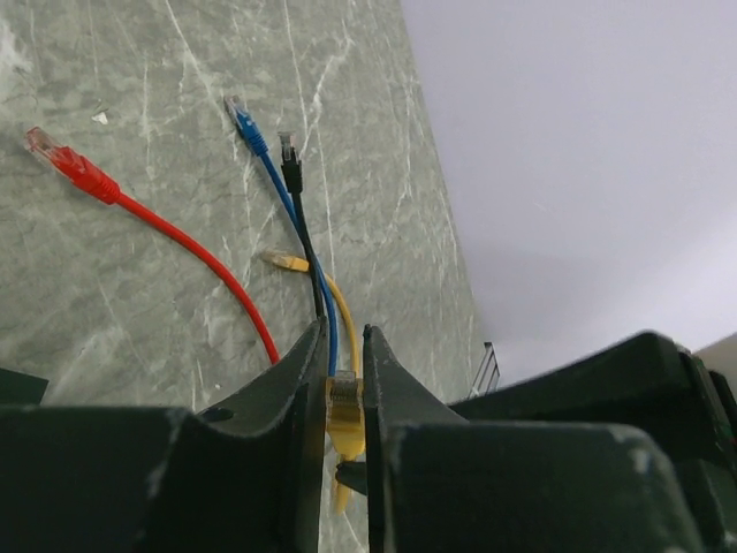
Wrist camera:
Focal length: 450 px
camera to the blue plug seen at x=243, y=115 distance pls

31.8 cm or so.

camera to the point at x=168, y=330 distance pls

24.4 cm or so.

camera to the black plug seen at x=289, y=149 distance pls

31.3 cm or so.

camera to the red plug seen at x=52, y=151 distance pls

18.4 cm or so.

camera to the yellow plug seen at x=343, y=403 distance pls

14.1 cm or so.

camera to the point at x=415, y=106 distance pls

69.1 cm or so.

